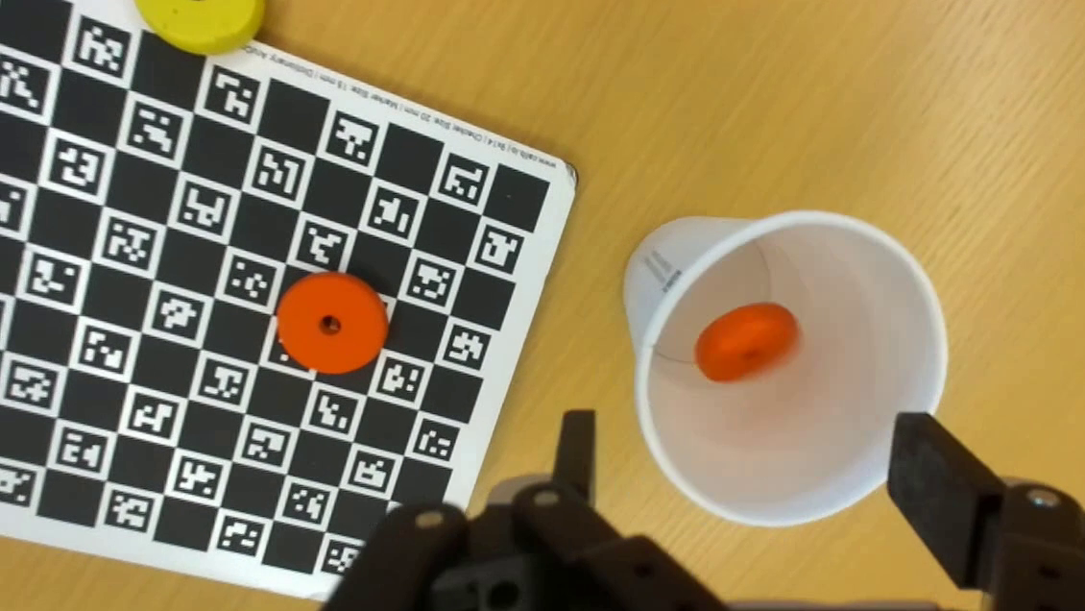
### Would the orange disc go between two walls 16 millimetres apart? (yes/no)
No

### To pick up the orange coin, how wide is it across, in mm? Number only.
27

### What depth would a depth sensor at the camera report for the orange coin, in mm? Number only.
274

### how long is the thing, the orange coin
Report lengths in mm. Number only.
42

